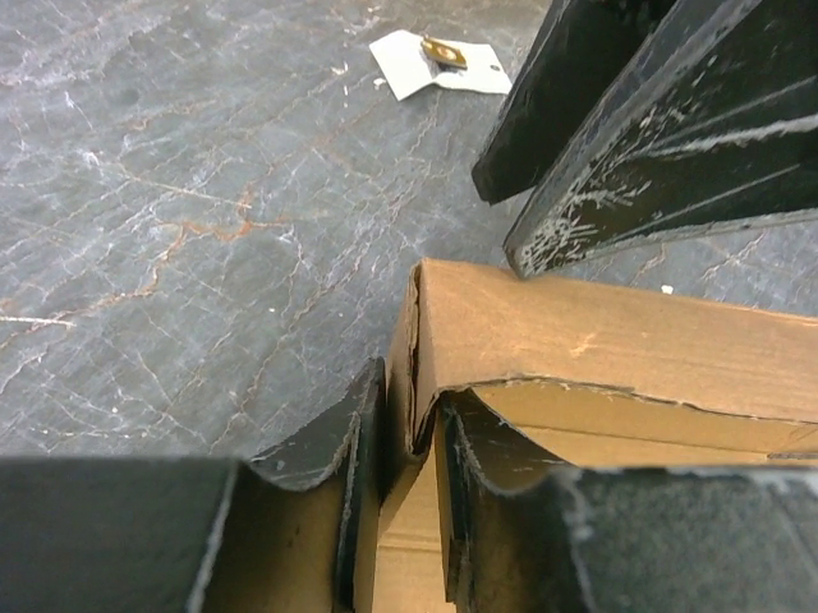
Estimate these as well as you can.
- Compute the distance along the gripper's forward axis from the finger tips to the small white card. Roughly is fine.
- 223 mm along the approach axis.
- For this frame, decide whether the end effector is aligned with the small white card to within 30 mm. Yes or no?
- yes
